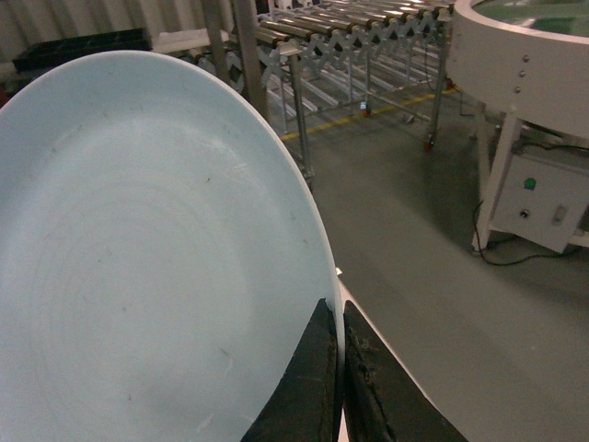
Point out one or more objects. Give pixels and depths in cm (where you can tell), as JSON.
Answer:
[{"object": "blue tray", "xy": [138, 267], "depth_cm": 13.2}, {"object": "round white machine", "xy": [525, 55]}]

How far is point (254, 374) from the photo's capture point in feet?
0.349

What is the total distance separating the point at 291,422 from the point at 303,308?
43mm

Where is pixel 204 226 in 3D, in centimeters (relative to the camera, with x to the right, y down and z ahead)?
(-3.2, -0.1, 12.4)

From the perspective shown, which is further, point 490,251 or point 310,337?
point 490,251

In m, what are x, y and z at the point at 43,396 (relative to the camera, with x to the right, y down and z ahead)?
(-0.095, 0.062, 0.136)

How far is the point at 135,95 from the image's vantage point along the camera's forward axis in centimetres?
13.0

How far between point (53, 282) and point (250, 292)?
0.088 meters

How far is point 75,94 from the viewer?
0.442 ft

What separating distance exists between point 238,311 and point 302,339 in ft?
0.140

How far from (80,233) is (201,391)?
0.255 feet

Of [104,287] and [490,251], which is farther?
[490,251]

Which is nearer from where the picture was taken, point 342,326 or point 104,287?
point 342,326

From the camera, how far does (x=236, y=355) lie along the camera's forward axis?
0.383 feet

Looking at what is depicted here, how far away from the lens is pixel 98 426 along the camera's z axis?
129 mm

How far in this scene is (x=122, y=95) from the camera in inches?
5.18

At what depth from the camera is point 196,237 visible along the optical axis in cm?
12.5

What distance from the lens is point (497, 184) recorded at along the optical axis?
142.8 centimetres
